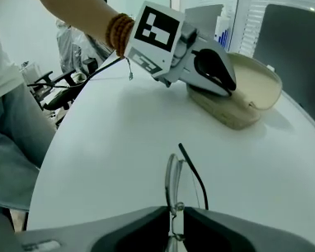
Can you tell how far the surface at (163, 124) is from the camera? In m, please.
About 0.210 m from the camera.

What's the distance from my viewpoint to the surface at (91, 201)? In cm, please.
Close to 13.2 cm.

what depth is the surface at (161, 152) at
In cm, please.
Approximately 17.2 cm.

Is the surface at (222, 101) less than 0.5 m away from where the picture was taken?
Yes.

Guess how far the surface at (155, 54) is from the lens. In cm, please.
15.6 cm, roughly.

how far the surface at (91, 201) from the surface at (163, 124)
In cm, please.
Just about 15.4 cm.

